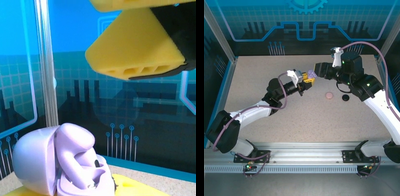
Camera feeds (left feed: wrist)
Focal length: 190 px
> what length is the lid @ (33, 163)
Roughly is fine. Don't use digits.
Two centimetres
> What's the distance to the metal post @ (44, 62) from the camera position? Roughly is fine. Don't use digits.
Seventy-four centimetres
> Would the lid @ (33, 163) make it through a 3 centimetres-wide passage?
Yes
